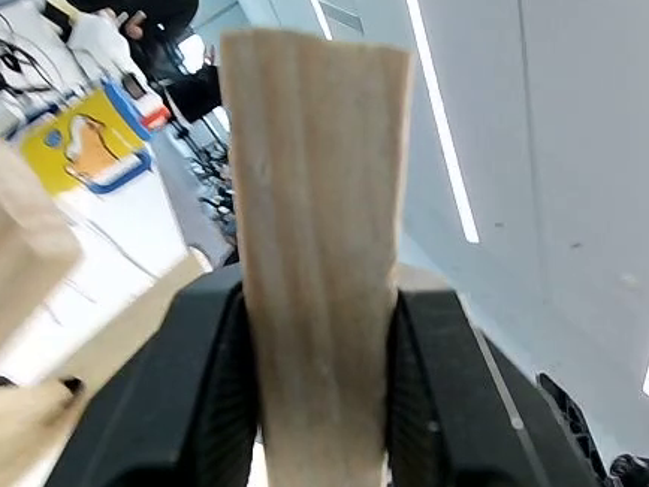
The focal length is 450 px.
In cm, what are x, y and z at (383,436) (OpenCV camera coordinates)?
(1.0, 3.3, 7.9)

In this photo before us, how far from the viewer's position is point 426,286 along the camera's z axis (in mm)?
77

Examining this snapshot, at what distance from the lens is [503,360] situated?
0.06 m

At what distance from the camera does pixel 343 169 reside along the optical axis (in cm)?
6.8

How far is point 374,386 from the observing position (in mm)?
76

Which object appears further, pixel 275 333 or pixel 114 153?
pixel 114 153

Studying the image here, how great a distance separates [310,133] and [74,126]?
0.57 m

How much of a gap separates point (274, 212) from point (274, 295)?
0.53 inches

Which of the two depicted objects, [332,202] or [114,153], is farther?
[114,153]

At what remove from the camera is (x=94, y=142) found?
0.55m

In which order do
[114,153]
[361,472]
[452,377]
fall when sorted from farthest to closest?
1. [114,153]
2. [361,472]
3. [452,377]

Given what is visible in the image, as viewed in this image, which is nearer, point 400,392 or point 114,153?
point 400,392

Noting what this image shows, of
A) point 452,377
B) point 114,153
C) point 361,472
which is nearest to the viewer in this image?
point 452,377

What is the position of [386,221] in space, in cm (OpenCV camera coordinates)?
(1.0, -0.3, 7.0)

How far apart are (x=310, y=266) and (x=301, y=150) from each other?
0.02 metres

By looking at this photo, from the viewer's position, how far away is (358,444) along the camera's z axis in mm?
81

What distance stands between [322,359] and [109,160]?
1.902 feet

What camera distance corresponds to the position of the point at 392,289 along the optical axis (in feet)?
0.24

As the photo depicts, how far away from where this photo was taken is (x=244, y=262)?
72 millimetres

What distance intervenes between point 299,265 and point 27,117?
0.63 metres

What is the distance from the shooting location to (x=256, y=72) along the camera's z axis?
0.214 feet

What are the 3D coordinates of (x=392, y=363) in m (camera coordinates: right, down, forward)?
(0.011, 0.020, 0.075)
